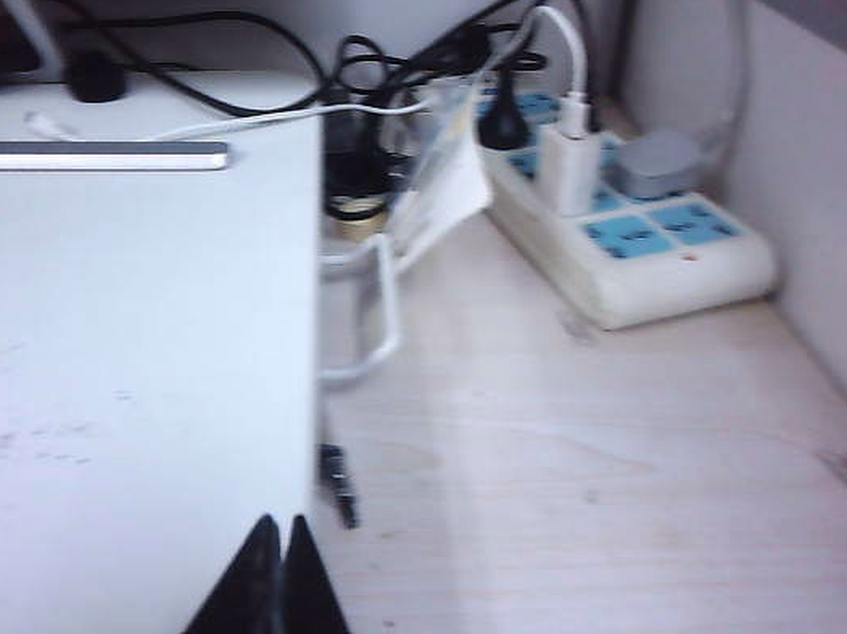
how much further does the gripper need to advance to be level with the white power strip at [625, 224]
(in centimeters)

27.6cm.

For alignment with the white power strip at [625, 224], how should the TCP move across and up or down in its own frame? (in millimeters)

147mm right, 111mm down.

